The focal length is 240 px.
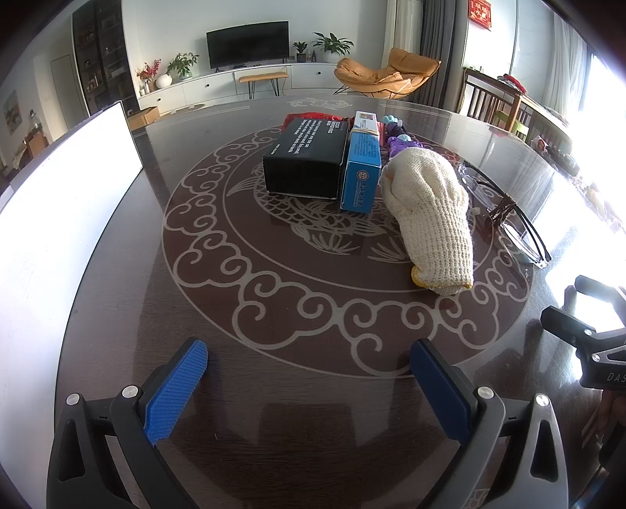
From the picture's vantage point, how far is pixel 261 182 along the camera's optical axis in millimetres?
211

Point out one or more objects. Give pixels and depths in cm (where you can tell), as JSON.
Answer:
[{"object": "black box", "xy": [305, 156], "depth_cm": 16.3}, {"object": "cream knitted glove", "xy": [430, 211], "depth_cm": 12.7}, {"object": "dark patterned table", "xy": [117, 274], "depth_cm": 15.3}, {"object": "white board", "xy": [58, 219]}, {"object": "blue box", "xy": [362, 168], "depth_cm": 14.5}]

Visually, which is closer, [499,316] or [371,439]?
[371,439]

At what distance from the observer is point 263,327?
0.428ft

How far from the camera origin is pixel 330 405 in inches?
4.15

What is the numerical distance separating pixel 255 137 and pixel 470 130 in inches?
17.26

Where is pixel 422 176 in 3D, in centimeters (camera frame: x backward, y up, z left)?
(-12.9, 5.9, -7.1)

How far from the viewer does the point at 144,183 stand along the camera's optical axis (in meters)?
0.232

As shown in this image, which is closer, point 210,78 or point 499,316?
point 499,316

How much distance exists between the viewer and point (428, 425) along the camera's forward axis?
0.095 m

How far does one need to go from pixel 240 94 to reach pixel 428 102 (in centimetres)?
208.5

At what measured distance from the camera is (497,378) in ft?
0.336

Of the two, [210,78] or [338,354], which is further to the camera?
[210,78]

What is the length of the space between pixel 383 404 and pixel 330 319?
5.5 centimetres

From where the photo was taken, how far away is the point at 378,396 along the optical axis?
107mm

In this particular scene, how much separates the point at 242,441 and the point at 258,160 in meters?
0.249

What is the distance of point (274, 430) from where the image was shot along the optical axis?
9.8 cm

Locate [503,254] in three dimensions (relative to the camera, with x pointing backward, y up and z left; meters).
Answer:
(-0.158, 0.016, -0.169)
